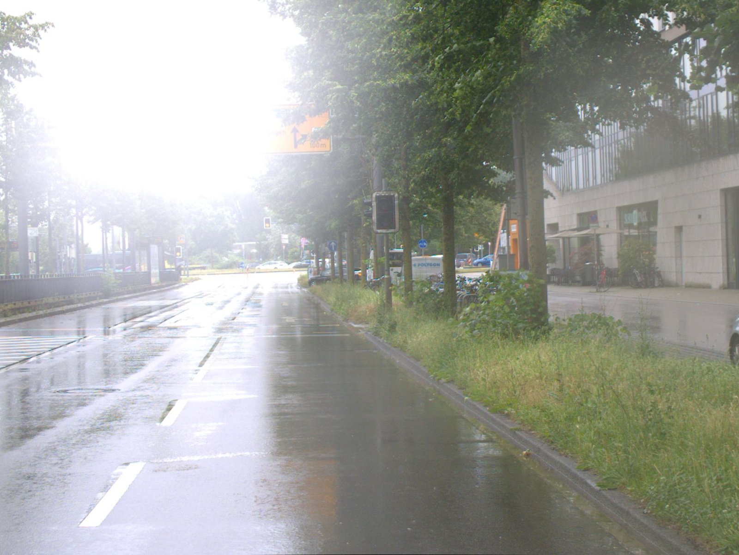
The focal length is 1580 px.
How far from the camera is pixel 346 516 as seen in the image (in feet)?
182

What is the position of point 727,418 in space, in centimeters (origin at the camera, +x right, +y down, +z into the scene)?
(251, 98, 1107)

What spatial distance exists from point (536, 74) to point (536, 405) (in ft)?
22.4

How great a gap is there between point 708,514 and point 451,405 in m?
11.4

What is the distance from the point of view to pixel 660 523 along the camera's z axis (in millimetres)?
8596

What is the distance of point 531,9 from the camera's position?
24.2m

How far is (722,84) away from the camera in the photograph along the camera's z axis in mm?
11463

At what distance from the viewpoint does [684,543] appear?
8130 mm

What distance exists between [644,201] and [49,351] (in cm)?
4710

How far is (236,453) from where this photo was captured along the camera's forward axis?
55.4 metres

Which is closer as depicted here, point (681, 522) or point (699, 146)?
point (681, 522)

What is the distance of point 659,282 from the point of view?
6595 cm

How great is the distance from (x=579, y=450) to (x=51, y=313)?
37871mm

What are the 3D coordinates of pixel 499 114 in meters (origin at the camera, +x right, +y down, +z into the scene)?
(1.96, -2.42, 23.77)

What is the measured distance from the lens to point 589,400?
13.5 metres

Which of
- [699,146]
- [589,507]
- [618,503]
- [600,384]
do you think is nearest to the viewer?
[618,503]

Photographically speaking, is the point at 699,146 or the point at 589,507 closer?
the point at 589,507

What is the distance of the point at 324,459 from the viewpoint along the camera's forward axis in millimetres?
55467

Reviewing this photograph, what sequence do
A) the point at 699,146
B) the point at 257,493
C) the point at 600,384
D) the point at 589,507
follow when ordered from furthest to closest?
the point at 257,493, the point at 699,146, the point at 600,384, the point at 589,507

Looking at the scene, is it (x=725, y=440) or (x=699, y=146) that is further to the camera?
(x=699, y=146)

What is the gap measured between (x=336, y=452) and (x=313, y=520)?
246 cm

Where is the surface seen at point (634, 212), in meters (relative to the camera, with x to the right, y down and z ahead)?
(12.68, -3.10, 75.60)

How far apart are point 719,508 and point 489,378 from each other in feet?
30.5
